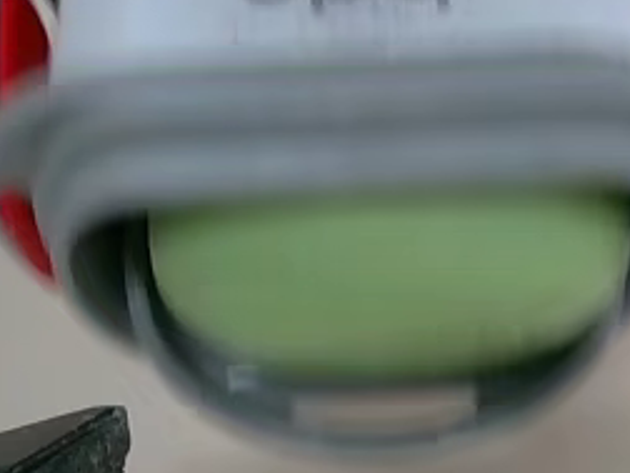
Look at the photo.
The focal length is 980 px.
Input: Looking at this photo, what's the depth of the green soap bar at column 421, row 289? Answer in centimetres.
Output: Approximately 8.8 centimetres.
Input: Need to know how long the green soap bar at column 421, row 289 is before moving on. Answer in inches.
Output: Around 1.7 inches, longest side.
